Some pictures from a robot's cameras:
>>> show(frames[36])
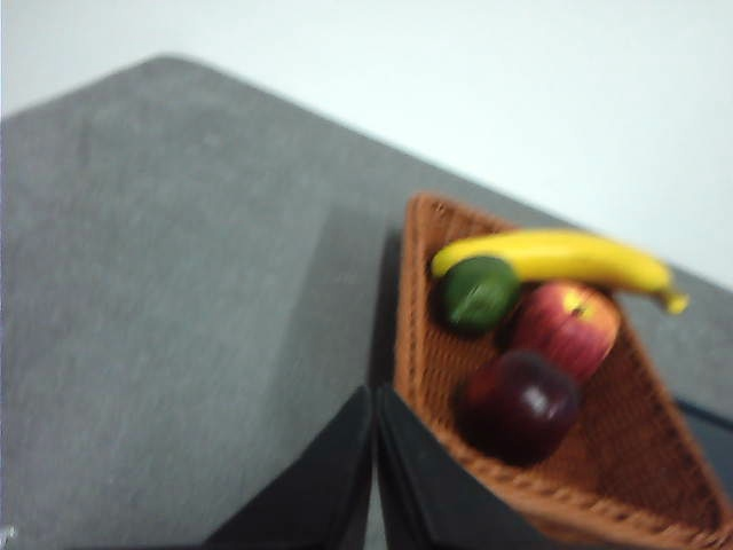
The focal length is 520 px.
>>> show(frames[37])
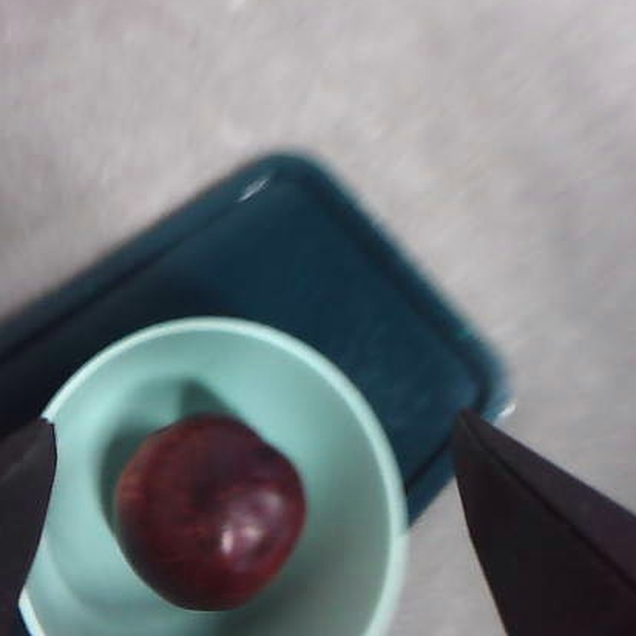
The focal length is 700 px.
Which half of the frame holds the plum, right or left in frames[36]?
right
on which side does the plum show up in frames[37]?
left
